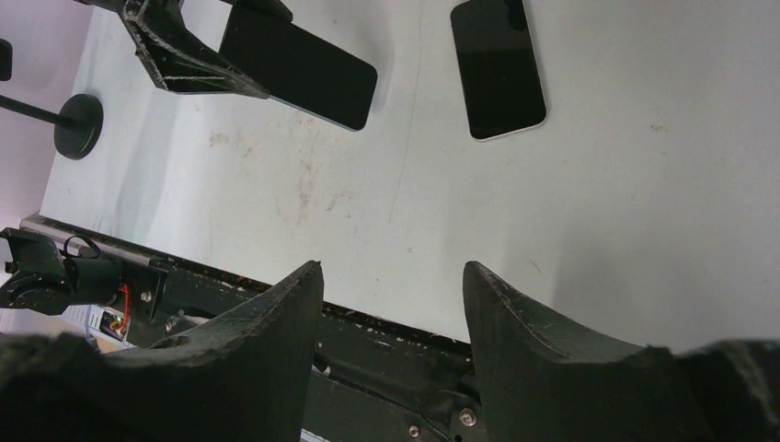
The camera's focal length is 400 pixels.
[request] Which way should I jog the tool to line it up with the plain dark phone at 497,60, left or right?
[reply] right
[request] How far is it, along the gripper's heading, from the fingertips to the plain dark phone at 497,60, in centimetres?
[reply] 27 centimetres
